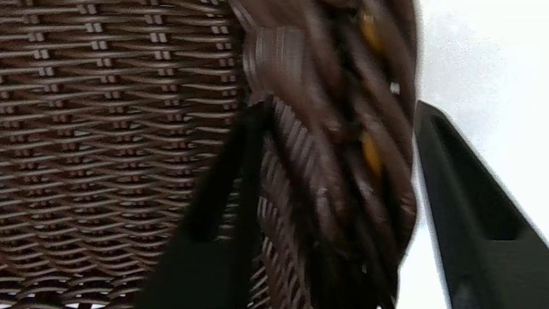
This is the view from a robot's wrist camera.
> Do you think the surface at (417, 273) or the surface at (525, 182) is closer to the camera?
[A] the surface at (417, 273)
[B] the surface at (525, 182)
B
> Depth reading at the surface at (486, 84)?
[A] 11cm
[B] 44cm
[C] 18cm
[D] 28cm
C
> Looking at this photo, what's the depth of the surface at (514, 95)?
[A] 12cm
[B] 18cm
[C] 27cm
B
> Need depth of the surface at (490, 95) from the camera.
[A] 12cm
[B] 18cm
B
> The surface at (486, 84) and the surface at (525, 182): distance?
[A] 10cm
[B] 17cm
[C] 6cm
C
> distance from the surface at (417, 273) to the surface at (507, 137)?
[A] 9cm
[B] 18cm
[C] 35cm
A
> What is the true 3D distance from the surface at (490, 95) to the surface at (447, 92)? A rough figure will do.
2cm
